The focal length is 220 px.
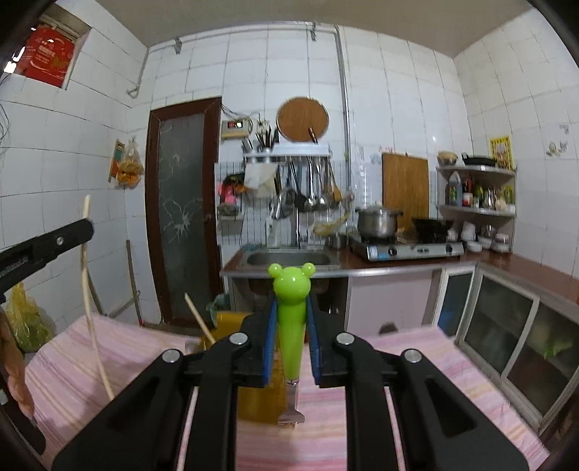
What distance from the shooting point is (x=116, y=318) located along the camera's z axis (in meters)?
1.290

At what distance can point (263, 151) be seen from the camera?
1.398 meters

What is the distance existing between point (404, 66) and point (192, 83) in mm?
1829

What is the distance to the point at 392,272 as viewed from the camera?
1.018 meters

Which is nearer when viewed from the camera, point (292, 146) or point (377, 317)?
point (377, 317)

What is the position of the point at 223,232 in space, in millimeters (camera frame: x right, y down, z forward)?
(-487, -37, 1567)

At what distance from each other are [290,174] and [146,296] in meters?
1.629

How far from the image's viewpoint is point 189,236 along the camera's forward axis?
62.70 inches

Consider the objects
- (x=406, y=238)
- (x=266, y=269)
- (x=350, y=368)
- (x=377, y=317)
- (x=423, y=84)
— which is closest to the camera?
(x=350, y=368)

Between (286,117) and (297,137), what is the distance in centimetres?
17.3

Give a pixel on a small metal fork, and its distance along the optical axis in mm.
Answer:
(291, 326), 107 mm

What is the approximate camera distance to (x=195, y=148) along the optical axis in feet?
4.830

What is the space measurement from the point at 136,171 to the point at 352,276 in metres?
1.730

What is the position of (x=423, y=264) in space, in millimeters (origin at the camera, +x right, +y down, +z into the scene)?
(719, 144, 1053)

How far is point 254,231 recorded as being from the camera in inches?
61.52

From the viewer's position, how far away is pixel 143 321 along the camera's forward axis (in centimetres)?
165.1

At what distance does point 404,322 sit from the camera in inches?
46.27

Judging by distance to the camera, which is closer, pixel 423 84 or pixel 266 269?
pixel 266 269
